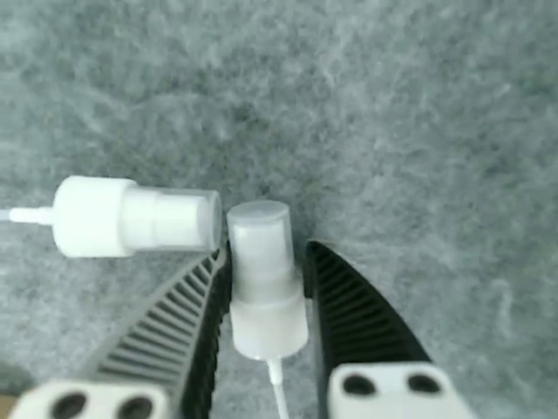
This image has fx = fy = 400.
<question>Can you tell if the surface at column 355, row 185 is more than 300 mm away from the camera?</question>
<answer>no</answer>
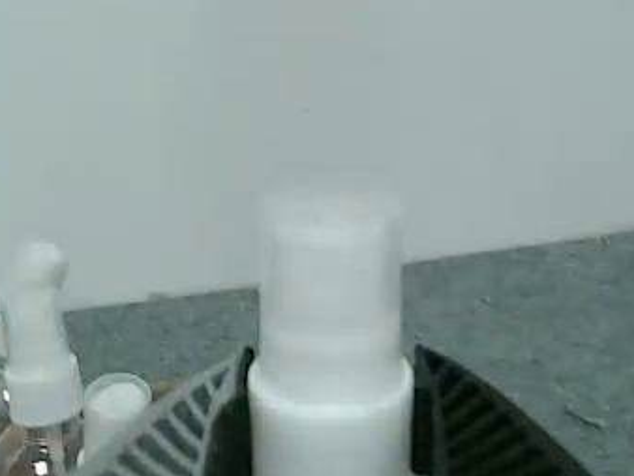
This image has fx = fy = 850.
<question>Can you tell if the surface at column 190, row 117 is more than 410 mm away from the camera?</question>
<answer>yes</answer>
